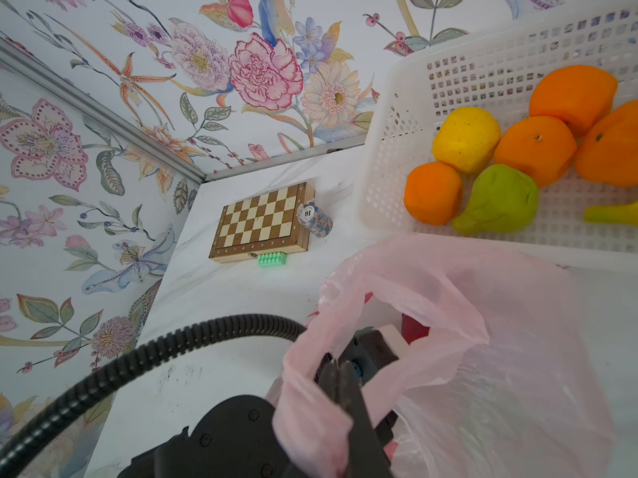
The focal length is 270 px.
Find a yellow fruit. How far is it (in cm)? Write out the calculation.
Position in the image: (465, 138)
Edge pixels: (442, 124), (493, 154)
Size in pixels = sqrt((493 - 442)^2 + (154 - 124)^2) = 59 px
Physical size: about 6.7 cm
Distance from the camera = focal length * physical size / size in pixels = 270 * 6.7 / 59 = 30.7 cm
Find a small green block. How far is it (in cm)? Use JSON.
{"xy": [272, 259], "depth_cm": 48.7}
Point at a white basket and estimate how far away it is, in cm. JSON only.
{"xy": [386, 124], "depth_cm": 36.1}
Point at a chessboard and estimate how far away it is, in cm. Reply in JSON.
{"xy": [260, 220], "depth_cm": 52.5}
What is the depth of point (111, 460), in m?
0.525
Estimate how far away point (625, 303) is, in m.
0.247
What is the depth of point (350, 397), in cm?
7.5
